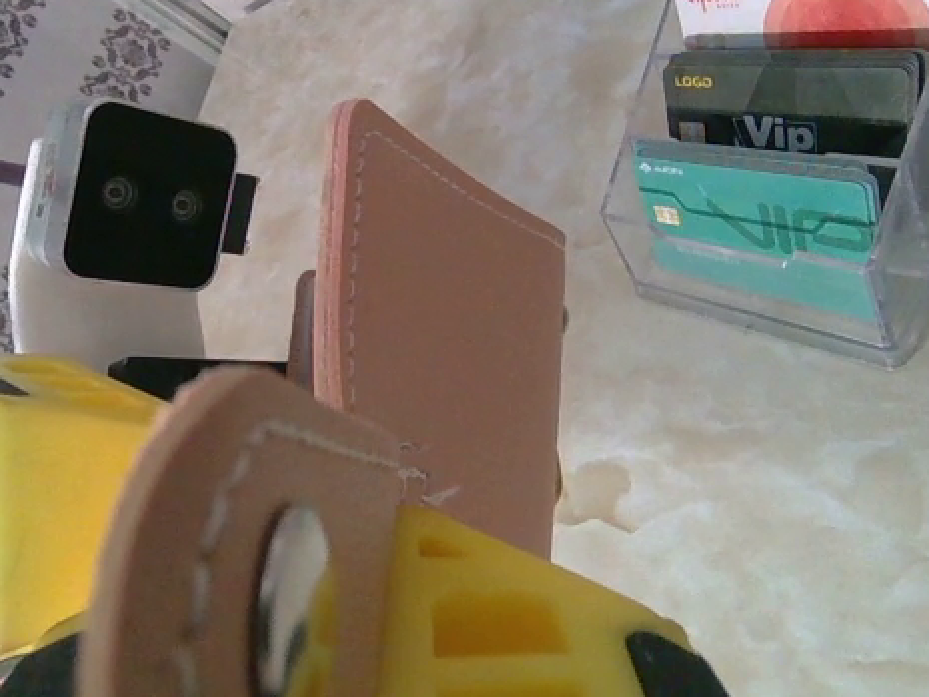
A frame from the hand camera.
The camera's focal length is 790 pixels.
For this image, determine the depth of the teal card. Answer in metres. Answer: approximately 0.272 metres
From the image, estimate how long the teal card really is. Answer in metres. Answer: approximately 0.083 metres
